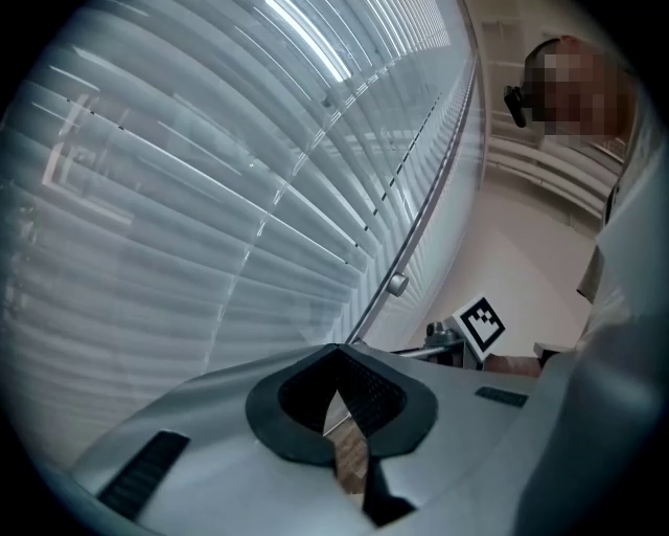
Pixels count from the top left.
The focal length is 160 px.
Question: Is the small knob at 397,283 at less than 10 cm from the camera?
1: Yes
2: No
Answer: 2

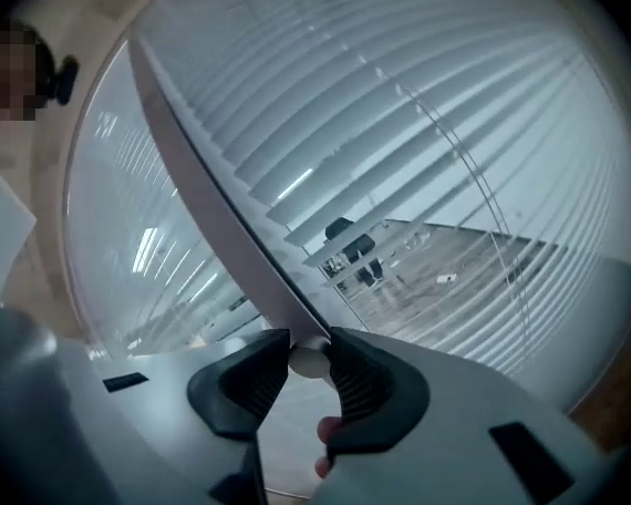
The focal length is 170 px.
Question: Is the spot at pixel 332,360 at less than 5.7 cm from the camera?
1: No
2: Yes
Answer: 1

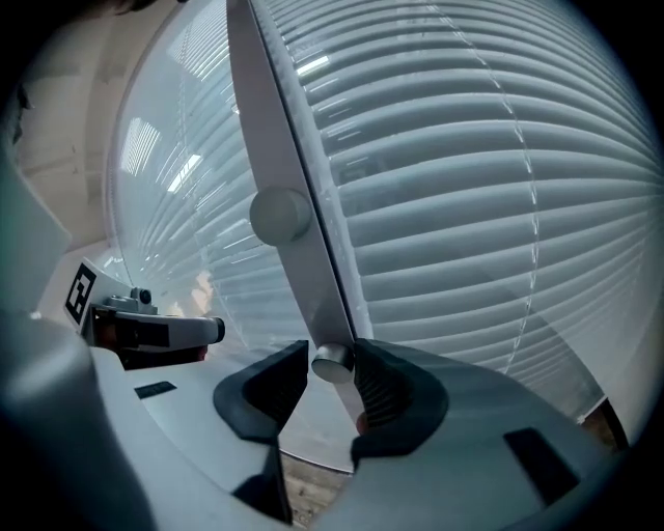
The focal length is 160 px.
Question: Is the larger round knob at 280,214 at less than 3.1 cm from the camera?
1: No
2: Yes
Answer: 1

